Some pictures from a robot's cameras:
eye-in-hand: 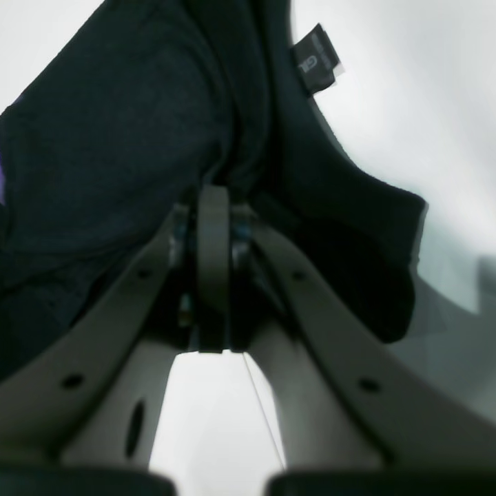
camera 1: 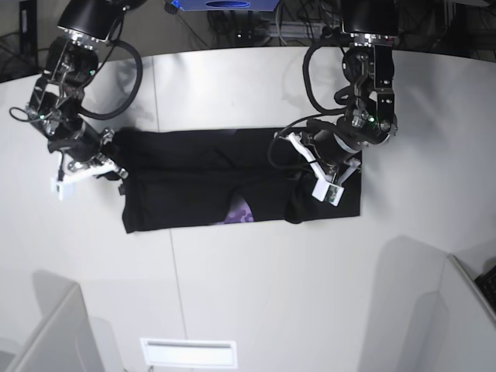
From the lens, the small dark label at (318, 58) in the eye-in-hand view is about 174 millimetres away.
